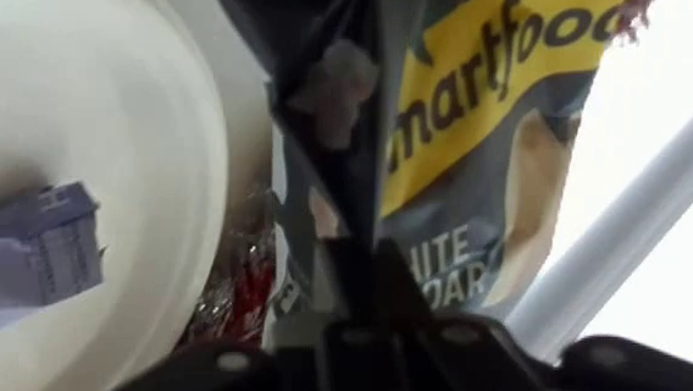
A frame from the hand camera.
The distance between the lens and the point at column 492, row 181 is 18 centimeters.
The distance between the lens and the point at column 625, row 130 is 62 centimeters.
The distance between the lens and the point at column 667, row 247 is 65 centimeters.
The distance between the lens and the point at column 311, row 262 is 16 centimeters.
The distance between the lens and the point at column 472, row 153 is 17 centimeters.
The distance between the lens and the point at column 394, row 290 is 15 centimeters.
